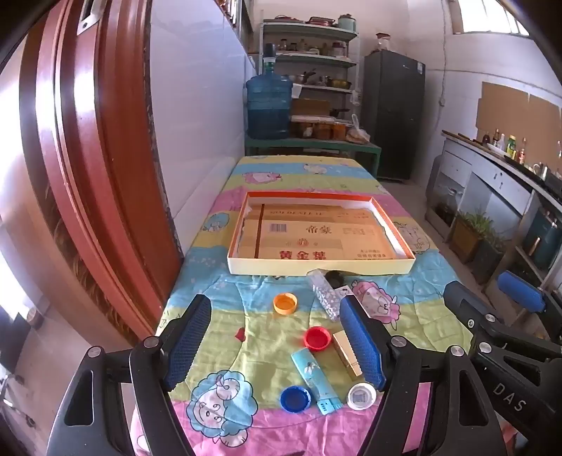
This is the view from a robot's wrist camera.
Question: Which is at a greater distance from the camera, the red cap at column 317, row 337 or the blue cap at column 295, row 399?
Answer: The red cap.

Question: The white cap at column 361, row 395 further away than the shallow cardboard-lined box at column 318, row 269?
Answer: No.

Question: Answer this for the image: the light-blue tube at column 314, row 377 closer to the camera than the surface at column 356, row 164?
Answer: Yes.

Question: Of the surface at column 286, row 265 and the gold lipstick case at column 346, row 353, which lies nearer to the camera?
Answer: The gold lipstick case at column 346, row 353.

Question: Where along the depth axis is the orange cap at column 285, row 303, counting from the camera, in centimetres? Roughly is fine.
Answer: 28 cm.

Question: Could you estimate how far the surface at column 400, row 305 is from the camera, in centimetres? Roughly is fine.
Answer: 27 cm.

